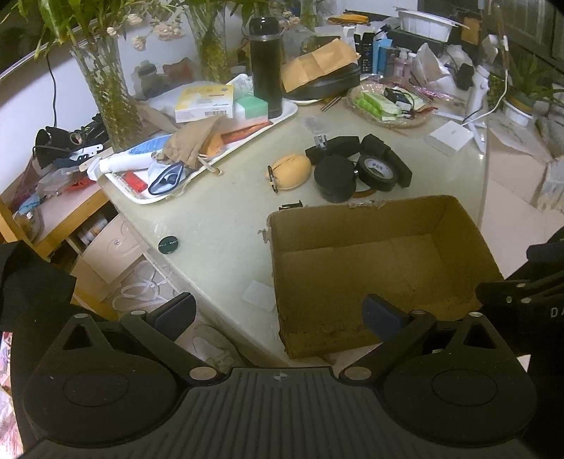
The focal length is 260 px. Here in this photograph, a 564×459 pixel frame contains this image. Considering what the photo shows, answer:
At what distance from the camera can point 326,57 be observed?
53.9 cm

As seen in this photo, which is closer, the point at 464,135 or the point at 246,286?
the point at 246,286

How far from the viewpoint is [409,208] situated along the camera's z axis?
287 millimetres

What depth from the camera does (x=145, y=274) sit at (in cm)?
83.0

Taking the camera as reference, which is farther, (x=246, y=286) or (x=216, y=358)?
(x=216, y=358)

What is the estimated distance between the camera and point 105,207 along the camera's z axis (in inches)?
26.77

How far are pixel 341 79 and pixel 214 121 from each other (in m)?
0.378

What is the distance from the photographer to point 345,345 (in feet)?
0.747

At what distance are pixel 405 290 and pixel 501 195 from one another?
1339 mm

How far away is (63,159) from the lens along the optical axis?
504 mm

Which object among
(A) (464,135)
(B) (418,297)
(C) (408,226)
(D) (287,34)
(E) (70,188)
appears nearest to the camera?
(B) (418,297)

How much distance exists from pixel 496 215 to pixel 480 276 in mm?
1137

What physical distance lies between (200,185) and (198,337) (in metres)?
0.349

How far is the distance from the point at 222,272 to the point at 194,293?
0.047 meters

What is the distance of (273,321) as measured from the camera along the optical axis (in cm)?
27.6

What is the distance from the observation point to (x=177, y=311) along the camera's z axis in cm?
11.2

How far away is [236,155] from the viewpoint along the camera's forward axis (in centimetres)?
47.7

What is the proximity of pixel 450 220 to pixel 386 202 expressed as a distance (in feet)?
0.323

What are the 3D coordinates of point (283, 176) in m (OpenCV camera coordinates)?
(0.005, -0.086, 0.377)

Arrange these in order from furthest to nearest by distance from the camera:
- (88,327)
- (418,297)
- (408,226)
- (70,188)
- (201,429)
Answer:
(70,188), (408,226), (418,297), (88,327), (201,429)

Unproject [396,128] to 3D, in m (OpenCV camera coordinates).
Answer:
(0.269, -0.248, 0.528)

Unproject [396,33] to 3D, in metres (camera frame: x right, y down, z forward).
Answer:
(0.419, -0.726, 0.660)

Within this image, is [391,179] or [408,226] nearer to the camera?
[408,226]
